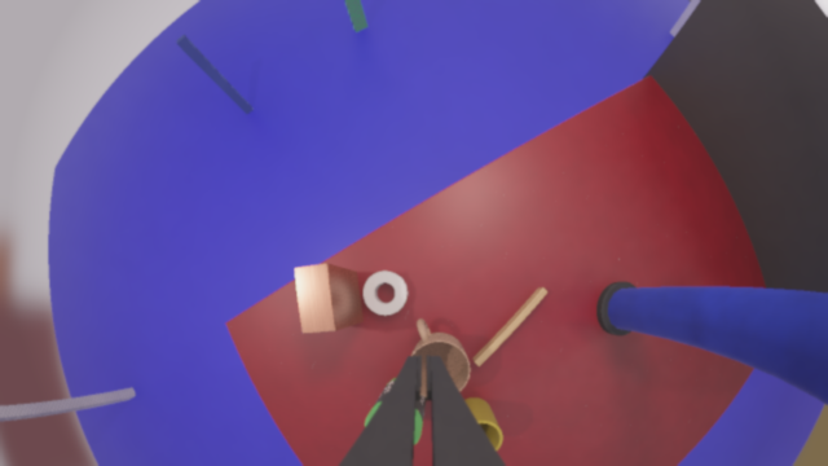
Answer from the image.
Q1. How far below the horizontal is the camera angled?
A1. 77°

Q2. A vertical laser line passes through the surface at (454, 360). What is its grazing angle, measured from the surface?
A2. 89°

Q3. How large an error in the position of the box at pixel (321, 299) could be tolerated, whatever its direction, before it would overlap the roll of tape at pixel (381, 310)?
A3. 1.1 cm

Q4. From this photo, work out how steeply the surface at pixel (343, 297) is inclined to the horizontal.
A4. 90°

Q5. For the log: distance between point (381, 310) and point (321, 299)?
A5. 12.0 cm

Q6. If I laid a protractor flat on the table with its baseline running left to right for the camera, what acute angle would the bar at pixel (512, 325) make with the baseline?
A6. 45°

